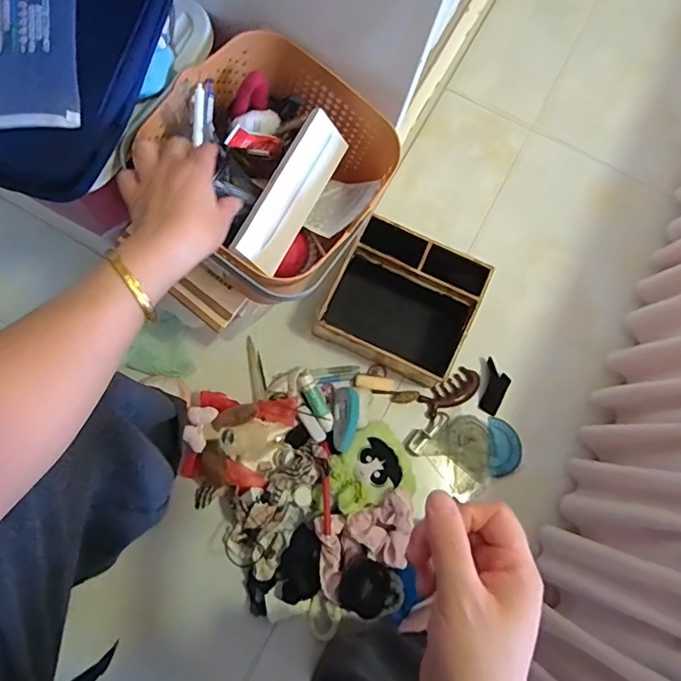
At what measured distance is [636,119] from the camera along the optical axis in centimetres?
103.9

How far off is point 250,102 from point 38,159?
0.236 metres

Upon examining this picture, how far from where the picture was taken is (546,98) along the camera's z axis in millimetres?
1037

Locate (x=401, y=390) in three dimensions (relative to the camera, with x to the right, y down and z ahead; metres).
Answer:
(0.095, 0.081, 0.858)

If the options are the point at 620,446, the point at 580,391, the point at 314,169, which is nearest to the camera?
the point at 314,169

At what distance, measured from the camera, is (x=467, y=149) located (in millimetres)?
974

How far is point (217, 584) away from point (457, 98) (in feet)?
3.166

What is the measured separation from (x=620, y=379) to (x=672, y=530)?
27.8 cm

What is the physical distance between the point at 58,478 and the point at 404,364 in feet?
1.900

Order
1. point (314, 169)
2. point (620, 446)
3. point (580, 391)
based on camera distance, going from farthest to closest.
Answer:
point (580, 391) > point (620, 446) > point (314, 169)

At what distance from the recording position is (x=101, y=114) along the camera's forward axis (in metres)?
0.449

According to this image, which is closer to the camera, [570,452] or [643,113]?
[570,452]

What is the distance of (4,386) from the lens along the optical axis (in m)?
0.287

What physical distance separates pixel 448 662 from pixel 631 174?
1010 mm

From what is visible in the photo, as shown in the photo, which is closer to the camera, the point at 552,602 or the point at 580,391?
the point at 552,602

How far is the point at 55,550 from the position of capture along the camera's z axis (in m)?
0.393

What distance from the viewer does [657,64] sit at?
3.531ft

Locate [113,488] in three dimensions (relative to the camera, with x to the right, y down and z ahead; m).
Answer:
(-0.214, 0.138, 0.465)

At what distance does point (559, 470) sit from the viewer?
0.851 m

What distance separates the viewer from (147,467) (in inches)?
18.19

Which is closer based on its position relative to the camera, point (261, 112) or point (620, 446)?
point (261, 112)

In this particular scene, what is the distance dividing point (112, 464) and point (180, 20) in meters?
0.481

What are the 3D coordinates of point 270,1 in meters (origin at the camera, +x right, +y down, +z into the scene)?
(-0.076, -0.363, 0.530)
